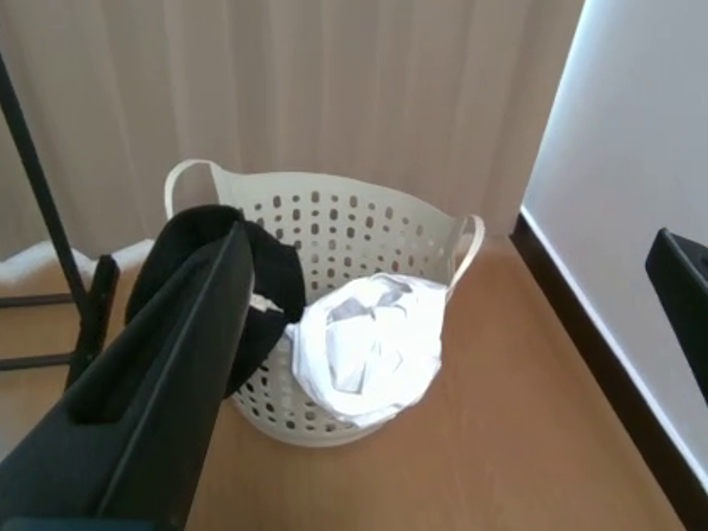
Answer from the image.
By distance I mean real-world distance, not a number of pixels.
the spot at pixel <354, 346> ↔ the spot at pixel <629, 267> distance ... 59 cm.
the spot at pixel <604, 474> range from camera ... 91 cm.
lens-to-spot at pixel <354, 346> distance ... 69 cm.
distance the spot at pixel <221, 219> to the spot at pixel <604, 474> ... 76 cm.
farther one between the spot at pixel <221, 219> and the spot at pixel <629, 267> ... The spot at pixel <629, 267>.
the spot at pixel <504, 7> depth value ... 102 cm.
